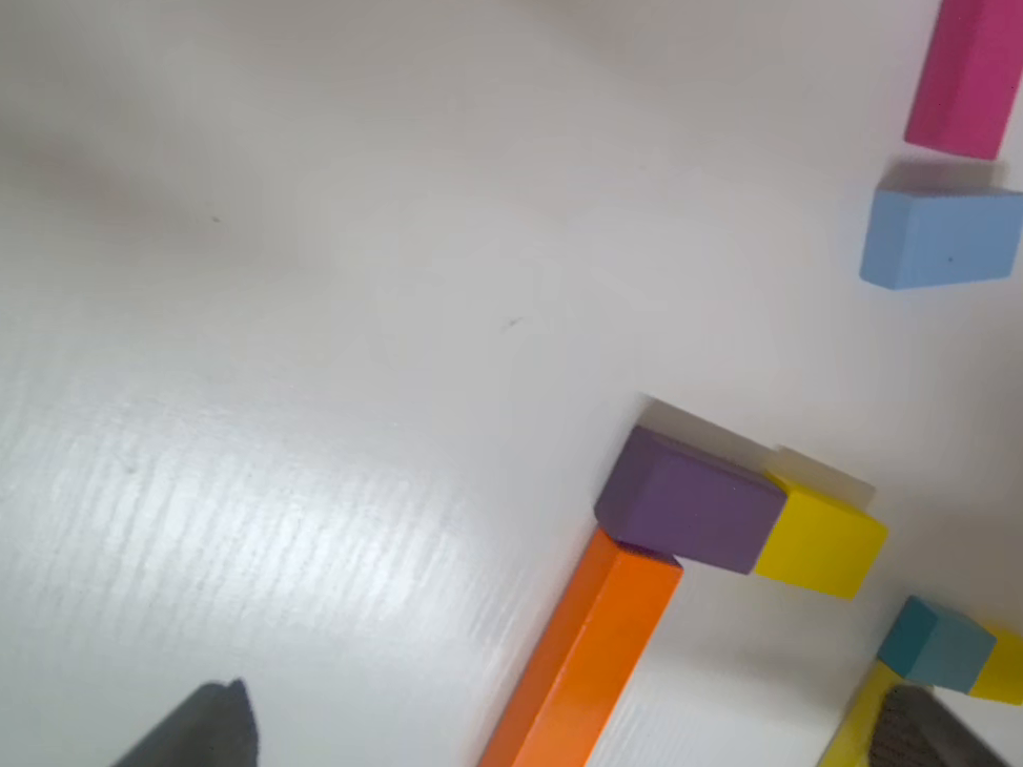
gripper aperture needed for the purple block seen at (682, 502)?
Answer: Around 30 mm
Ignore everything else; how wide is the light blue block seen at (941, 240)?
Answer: Around 28 mm
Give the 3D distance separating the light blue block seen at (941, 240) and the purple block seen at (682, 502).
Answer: Around 115 mm
